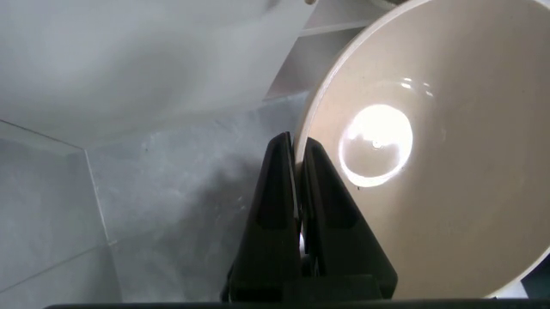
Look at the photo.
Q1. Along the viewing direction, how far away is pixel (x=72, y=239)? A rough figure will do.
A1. 53 cm

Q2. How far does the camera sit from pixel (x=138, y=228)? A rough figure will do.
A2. 70 cm

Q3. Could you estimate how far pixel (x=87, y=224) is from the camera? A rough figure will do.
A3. 60 cm

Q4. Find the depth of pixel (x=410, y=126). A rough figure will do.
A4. 17 cm

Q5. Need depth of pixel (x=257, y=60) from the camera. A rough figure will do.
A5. 40 cm

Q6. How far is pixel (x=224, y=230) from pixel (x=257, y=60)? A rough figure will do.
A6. 49 cm

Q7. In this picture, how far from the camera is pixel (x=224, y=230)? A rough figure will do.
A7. 75 cm

